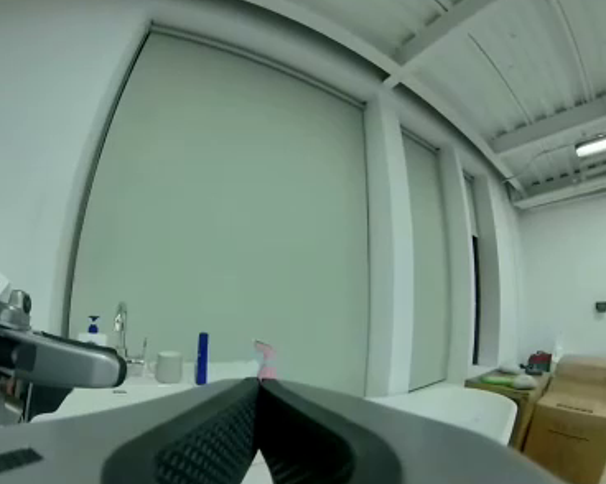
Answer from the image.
**Question:** Which of the two, point <400, 116> or point <165, 341>, is further from the camera?
**Answer:** point <400, 116>

**Question:** Find the depth of point <261, 265>. Give it in cm.
**Answer:** 116cm

**Question:** From the camera, how far is point <188, 288>? Give it in cm.
**Answer:** 95cm

**Question:** Say whether point <270, 185> sits closer to the lens than point <358, 58> does. True or false?
**Answer:** true

**Question:** How far away from the viewer does point <440, 369> sit? Give it in cm.
**Answer:** 180cm

**Question:** How far would I have to move to get from point <270, 185> to point <261, 265> in a straight line? Give it in cm.
**Answer:** 43cm

**Question:** Please estimate how far point <440, 369> lies from point <400, 116>. Give it in cm.
**Answer:** 211cm

